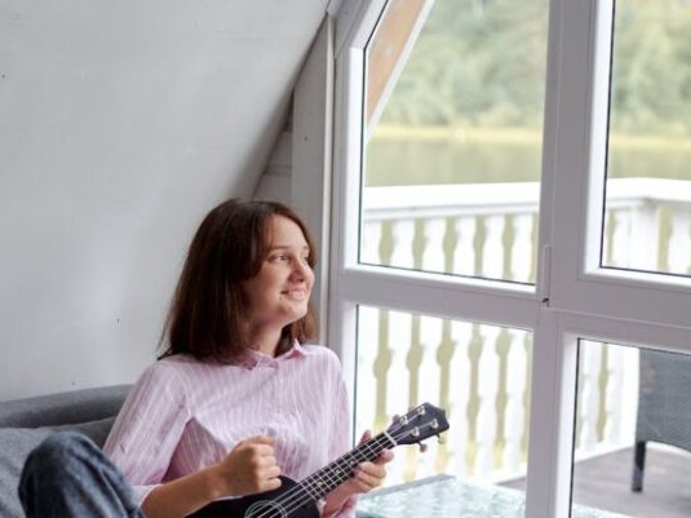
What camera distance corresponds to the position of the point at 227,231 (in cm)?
229

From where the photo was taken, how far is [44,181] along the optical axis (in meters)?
2.49

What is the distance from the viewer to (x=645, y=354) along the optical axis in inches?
96.4

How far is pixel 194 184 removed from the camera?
2.82m

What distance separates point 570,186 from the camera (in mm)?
2426

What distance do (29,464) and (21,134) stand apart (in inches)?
34.8

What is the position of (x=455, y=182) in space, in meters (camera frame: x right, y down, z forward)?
(0.24, -0.17, 2.86)

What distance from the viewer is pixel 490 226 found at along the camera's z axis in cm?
291

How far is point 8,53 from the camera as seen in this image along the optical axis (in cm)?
228

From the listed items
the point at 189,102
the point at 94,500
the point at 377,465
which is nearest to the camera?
the point at 94,500

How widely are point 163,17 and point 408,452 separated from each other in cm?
118

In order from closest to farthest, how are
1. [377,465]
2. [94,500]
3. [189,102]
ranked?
[94,500]
[377,465]
[189,102]

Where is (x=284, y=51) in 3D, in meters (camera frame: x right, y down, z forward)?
(-0.13, -0.45, 2.79)

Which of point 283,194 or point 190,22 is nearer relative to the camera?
point 190,22

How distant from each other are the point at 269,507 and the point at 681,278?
2.76 feet

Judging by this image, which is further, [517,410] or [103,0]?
[517,410]

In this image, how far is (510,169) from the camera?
2.67 meters

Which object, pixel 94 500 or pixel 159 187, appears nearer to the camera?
pixel 94 500

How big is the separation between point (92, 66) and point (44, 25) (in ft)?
0.51

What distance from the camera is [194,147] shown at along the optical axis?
2757 mm

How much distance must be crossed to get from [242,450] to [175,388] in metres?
0.27

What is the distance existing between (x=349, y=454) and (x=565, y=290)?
1.80 ft

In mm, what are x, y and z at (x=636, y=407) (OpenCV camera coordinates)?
(571, 292, 2564)
